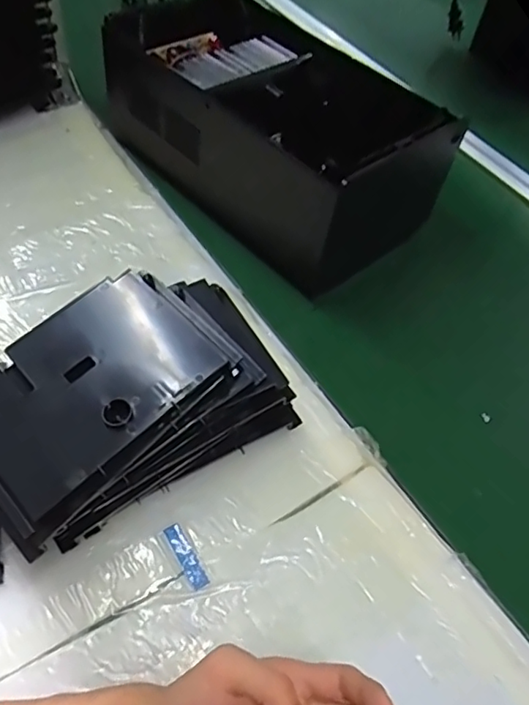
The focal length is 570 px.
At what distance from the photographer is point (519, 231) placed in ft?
2.334

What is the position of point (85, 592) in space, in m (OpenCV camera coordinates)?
(-0.123, 0.165, 0.380)

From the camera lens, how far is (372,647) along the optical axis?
376 mm

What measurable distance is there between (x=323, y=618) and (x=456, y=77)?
0.978m

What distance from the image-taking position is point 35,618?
0.367 meters

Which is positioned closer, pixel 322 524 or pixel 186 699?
pixel 186 699

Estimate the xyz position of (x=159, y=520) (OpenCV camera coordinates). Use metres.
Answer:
(-0.077, 0.124, 0.412)

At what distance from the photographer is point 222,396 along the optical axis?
1.325 feet

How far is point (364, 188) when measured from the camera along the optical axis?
20.00 inches

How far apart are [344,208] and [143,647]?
38.2cm

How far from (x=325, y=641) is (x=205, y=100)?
48.7 cm

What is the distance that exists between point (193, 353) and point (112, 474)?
0.326 feet

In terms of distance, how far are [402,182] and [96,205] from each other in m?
0.316

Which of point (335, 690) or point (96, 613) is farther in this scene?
point (96, 613)

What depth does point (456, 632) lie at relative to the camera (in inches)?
15.20

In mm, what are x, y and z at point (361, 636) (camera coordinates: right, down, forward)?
(66, 192, 379)

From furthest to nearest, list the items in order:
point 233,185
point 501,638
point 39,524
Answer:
point 233,185, point 501,638, point 39,524

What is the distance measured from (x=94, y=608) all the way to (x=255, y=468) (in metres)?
0.152

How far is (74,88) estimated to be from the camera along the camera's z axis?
0.742 metres

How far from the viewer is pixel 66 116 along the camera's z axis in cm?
69.9

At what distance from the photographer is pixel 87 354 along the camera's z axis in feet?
1.320

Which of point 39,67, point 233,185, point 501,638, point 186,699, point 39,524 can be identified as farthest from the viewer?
point 39,67

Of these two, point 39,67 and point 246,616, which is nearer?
point 246,616
